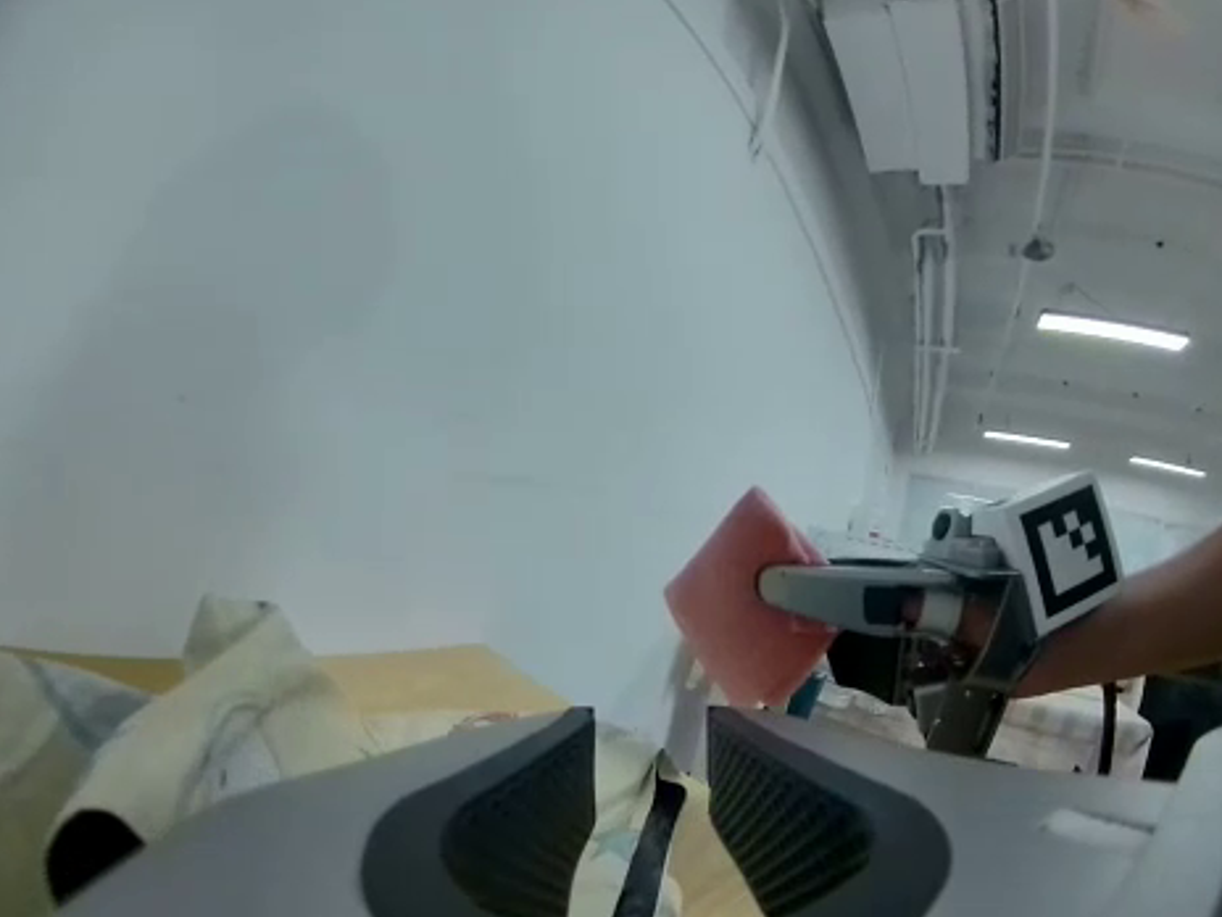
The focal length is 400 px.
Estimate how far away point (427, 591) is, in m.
0.450
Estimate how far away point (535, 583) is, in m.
0.583
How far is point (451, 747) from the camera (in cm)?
7.9
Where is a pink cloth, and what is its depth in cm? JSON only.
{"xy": [754, 649], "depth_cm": 22.2}
